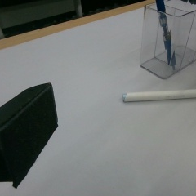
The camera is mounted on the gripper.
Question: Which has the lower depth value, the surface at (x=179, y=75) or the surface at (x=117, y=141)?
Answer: the surface at (x=117, y=141)

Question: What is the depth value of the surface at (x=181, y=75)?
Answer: 283 millimeters

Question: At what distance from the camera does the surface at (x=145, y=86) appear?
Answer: 272 millimeters

